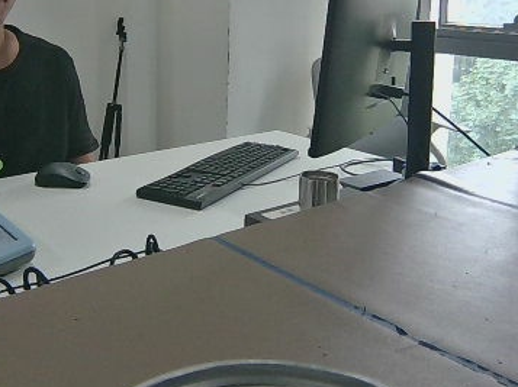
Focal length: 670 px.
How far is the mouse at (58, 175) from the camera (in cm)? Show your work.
Actual span ~ 9.9 cm
Edge pixels: (37, 175), (89, 175)
Span in pixels = 89 - 37 = 52 px
Depth = focal length * actual span / span in pixels = 670 * 9.9 / 52 = 127.6 cm
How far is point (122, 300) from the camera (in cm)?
62.7
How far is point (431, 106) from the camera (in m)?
1.17
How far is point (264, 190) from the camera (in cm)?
129.9
